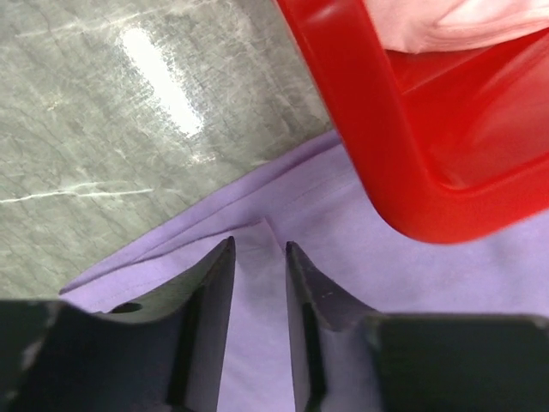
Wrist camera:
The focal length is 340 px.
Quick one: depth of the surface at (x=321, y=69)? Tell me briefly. Roughly 6.2 centimetres.
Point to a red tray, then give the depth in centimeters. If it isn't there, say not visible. (x=359, y=128), 6.6 centimetres
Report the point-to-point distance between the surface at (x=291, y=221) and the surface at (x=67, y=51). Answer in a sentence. The distance is about 11.8 centimetres.
